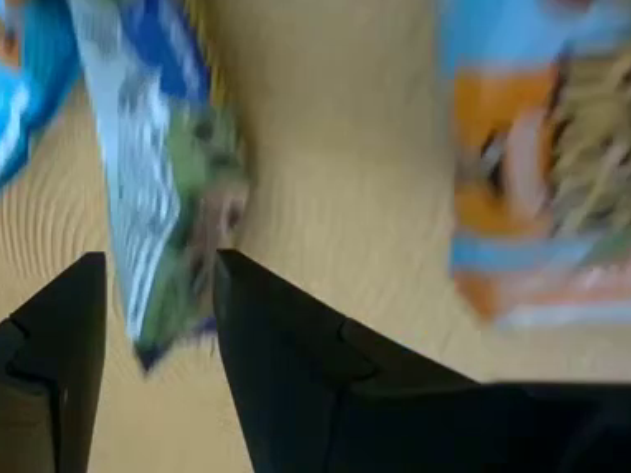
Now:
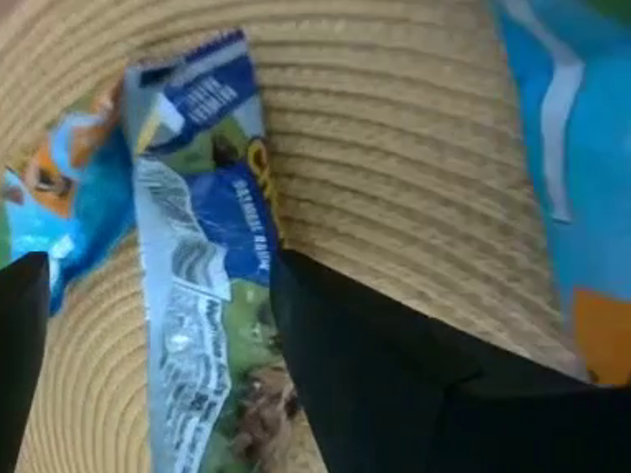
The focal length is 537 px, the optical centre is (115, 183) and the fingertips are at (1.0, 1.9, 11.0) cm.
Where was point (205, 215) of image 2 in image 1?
[138, 45]
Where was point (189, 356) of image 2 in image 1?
[142, 188]
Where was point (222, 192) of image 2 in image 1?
[152, 19]
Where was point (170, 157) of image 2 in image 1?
out of view
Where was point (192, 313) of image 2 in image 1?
[140, 147]
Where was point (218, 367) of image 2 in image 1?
[168, 194]
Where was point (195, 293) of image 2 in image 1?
[140, 127]
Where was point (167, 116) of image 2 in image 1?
out of view
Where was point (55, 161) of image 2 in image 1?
out of view
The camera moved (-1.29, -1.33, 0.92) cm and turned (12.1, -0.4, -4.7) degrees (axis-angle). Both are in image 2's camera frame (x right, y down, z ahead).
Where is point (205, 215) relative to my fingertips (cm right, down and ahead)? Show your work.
Match in image 1: (138, 45)
Lens distortion: small
With the camera's turn undone = (138, 45) rotated by (-12.1, 0.4, 4.7) degrees = (147, 164)
Parallax in x = 147 − 205 = -58 px
Pixels from centre = 147 − 115 = 32 px
Depth = (focal length × move right − pixels from centre × move ahead) / parallax = (537 × (-1.29) − 32 × 0.92) / (-58) = (-692.73 − 29.44) / (-58) = -722.17 / (-58) = 12.5 cm
Right of the camera = (x − centre x) × depth / focal length = (205 − 115) × 12.5 / 537 = 2.1 cm
Down from the camera = (y − centre y) × depth / focal length = (215 − 183) × 12.5 / 537 = 0.7 cm
From the fingertips = (right, down, depth) − fingertips = (2.1, 0.7, 12.5) − (1.0, 1.9, 11.0) = (1.1, -1.2, 1.5) cm
If I closed now, would that point be between the fingertips? no
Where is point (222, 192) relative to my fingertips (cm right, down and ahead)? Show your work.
Match in image 1: (152, 19)
Lens distortion: small
With the camera's turn undone = (152, 19) rotated by (-12.1, 0.4, 4.7) degrees = (162, 140)
Parallax in x = 162 − 222 = -60 px
Pixels from centre = 162 − 115 = 47 px
Depth = (focal length × move right − pixels from centre × move ahead) / parallax = (537 × (-1.29) − 47 × 0.92) / (-60) = (-692.73 − 43.24) / (-60) = -735.97 / (-60) = 12.3 cm
Right of the camera = (x − centre x) × depth / focal length = (222 − 115) × 12.3 / 537 = 2.5 cm
Down from the camera = (y − centre y) × depth / focal length = (192 − 183) × 12.3 / 537 = 0.2 cm
From the fingertips = (right, down, depth) − fingertips = (2.5, 0.2, 12.3) − (1.0, 1.9, 11.0) = (1.5, -1.7, 1.3) cm
If I closed now, would that point be between the fingertips? no
